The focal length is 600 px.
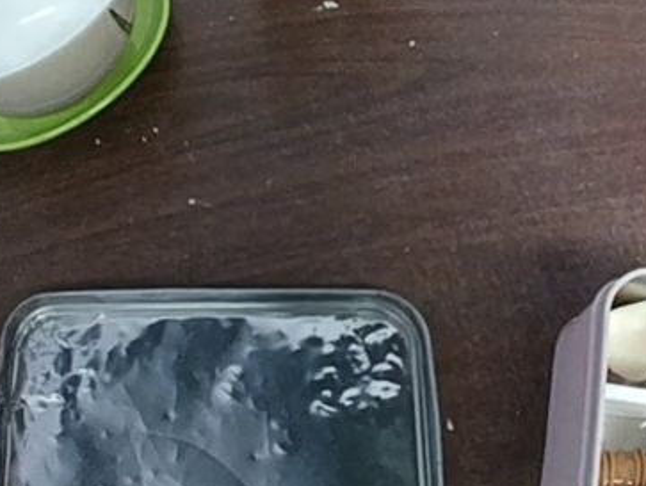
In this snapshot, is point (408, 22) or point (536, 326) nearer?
point (536, 326)

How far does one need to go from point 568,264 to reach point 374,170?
0.327 ft

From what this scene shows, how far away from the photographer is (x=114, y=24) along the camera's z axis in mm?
257

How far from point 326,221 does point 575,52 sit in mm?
176

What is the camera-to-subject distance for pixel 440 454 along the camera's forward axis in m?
0.213

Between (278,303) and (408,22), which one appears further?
(408,22)

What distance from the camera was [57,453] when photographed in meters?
0.229

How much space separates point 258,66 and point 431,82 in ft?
0.300

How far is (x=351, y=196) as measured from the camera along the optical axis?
10.76 inches

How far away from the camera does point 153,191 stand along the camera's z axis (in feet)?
0.922

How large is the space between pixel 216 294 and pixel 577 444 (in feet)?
0.508

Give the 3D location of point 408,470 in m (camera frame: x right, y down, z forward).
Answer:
(0.032, 0.088, 0.219)

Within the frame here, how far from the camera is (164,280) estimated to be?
0.261m

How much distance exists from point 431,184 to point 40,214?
0.193 m

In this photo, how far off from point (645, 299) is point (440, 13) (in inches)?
7.91

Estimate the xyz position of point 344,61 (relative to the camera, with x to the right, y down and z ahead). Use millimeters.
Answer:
(10, -96, 310)

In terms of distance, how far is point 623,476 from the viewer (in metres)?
0.194

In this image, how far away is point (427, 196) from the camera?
0.271 metres

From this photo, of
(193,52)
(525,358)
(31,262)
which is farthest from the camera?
(193,52)

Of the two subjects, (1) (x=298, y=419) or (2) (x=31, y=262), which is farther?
(2) (x=31, y=262)

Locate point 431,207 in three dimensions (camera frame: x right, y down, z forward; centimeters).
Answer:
(4.9, -1.6, 26.9)

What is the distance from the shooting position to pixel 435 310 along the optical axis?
24.8 centimetres

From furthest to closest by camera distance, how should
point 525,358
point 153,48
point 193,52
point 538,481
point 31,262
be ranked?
point 193,52 → point 153,48 → point 31,262 → point 525,358 → point 538,481
